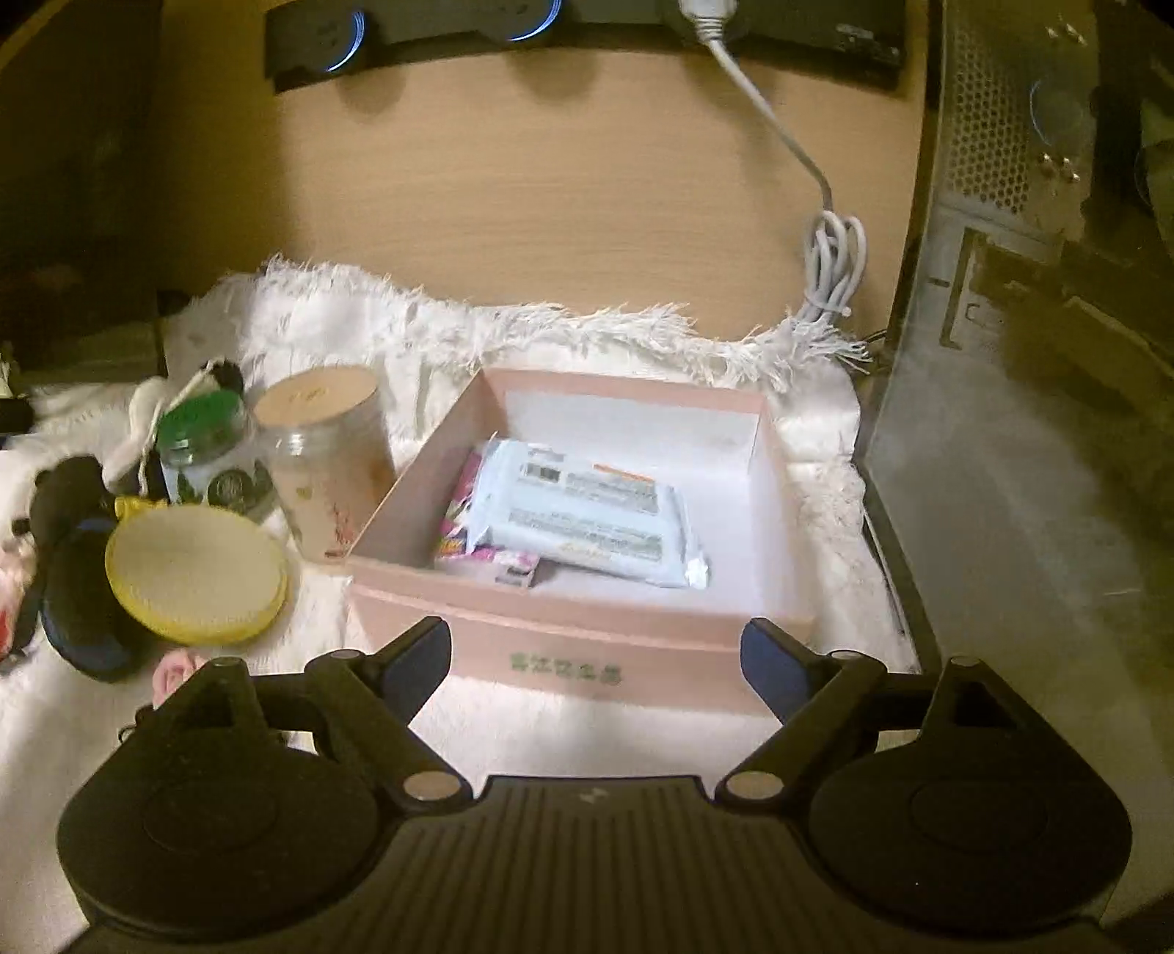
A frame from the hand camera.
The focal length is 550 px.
One person says the wooden lid is left of the pale blue wipes packet at <587, 505> in the camera view; another says right. Which word did the mistaken person use: left or right?

Right

Scanning this photo from top to bottom, which of the wooden lid or the black power strip do you reach last?

The wooden lid

With the camera looking straight north, which compass direction, east or west, leads from the pale blue wipes packet at <587, 505> toward the yellow round sponge?

West

If the arm adds an item to the left end of the row formed by the black power strip and the wooden lid, which one does it go next to, the black power strip or the wooden lid?

The wooden lid

If the image were rotated by four quarter turns, would the green-lidded jar sit on the right or left?

Left

